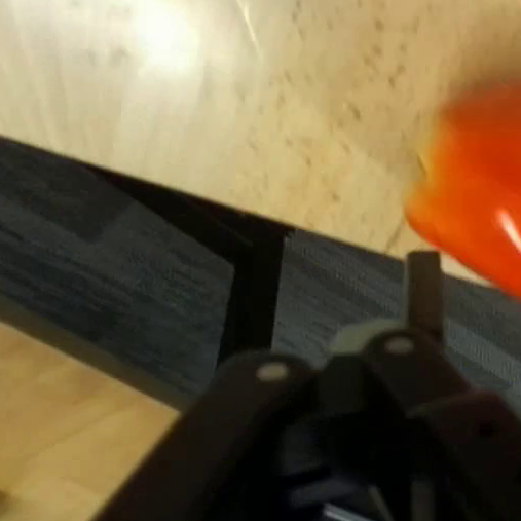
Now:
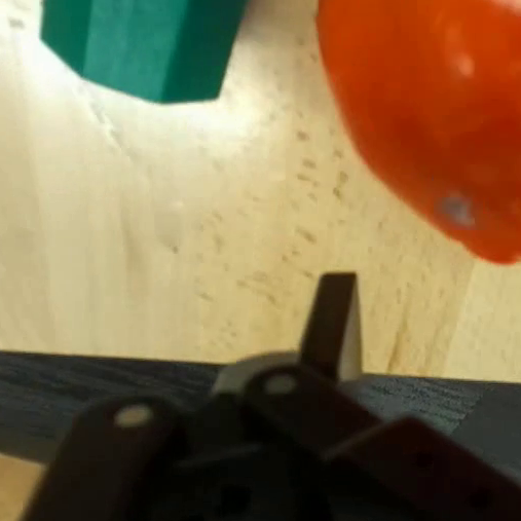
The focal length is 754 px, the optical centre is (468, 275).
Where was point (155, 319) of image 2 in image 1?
[206, 156]
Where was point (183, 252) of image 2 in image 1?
[248, 102]
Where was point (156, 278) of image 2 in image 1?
[218, 120]
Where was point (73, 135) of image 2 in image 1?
out of view
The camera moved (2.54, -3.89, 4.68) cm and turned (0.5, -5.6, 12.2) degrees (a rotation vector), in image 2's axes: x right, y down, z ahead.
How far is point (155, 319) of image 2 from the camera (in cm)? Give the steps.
Match in image 1: (206, 156)
Lens distortion: small
With the camera's turn undone = (206, 156) rotated by (-0.5, 5.6, -12.2) degrees = (268, 215)
Disparity in x = 268 − 155 = 113 px
Pixels from centre = 268 − 468 = -200 px
Depth = (focal length × move right − pixels from centre × move ahead) ÷ disparity = (754 × 2.54 − (-200) × 4.68) ÷ 113 = (1915.16 − (-936)) ÷ 113 = 2851.16 ÷ 113 = 25.2 cm
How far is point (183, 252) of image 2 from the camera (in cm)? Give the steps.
Match in image 1: (248, 102)
Lens distortion: small
With the camera's turn undone = (248, 102) rotated by (-0.5, 5.6, -12.2) degrees = (296, 154)
Disparity in x = 296 − 183 = 113 px
Pixels from centre = 296 − 468 = -172 px
Depth = (focal length × move right − pixels from centre × move ahead) ÷ disparity = (754 × 2.54 − (-172) × 4.68) ÷ 113 = (1915.16 − (-804.96)) ÷ 113 = 2720.12 ÷ 113 = 24.1 cm
